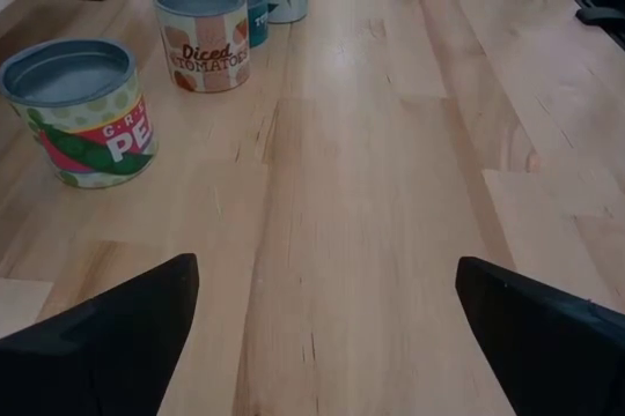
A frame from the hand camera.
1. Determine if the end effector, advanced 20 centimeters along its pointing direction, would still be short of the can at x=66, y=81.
no
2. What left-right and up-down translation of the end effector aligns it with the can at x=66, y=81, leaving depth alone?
left 13.9 centimeters, then up 5.3 centimeters
